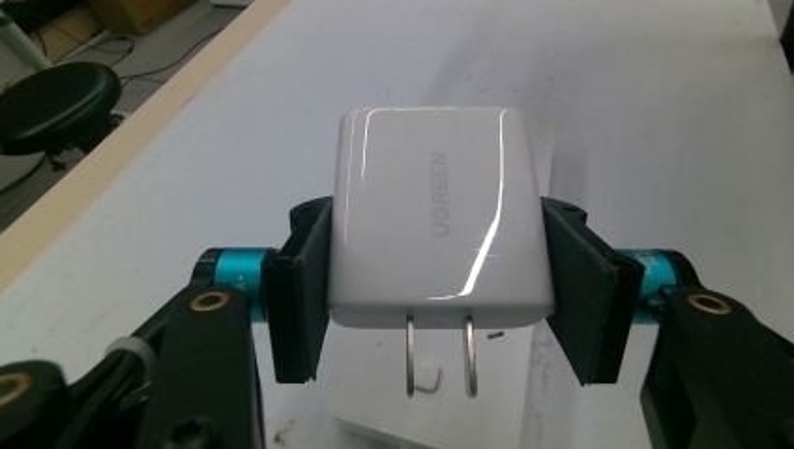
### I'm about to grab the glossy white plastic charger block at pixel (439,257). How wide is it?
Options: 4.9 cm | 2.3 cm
4.9 cm

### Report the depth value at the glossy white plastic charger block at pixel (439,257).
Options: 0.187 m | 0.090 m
0.090 m

